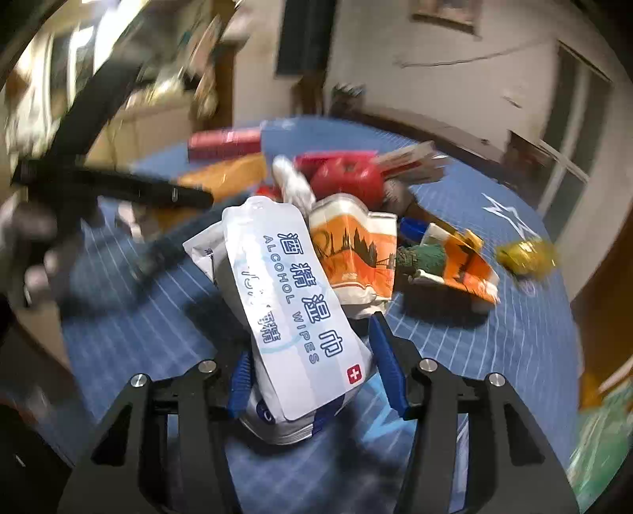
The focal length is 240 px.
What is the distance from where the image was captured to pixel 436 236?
0.642 ft

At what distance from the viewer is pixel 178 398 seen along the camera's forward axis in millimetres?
54

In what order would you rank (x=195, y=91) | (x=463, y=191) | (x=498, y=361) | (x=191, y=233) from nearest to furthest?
(x=498, y=361), (x=191, y=233), (x=463, y=191), (x=195, y=91)

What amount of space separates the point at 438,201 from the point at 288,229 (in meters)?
0.313

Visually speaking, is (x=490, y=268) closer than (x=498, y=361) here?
No

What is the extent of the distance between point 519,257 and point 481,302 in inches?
4.81

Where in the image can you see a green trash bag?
[601,443]

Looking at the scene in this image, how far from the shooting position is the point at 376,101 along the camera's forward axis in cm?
188.7

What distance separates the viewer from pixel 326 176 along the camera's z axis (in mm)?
224

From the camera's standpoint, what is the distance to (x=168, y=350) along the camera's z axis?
13.3 cm

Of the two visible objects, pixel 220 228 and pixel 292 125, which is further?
pixel 292 125

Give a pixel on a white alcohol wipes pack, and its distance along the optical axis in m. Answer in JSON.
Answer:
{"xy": [293, 296], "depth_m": 0.096}

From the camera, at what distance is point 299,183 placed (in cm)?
21.6

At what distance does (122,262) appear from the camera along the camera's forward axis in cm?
18.0

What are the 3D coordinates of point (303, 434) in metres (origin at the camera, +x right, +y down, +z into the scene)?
(-0.007, 0.074, 0.085)

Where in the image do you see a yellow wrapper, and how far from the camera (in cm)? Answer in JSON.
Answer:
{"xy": [526, 252], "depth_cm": 21.4}

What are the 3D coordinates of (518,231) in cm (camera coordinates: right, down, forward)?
(35.3, -5.6, 32.3)

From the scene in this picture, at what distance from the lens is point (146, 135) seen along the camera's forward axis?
104.5 cm

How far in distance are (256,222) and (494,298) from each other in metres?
0.196

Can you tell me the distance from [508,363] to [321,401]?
17.3 centimetres
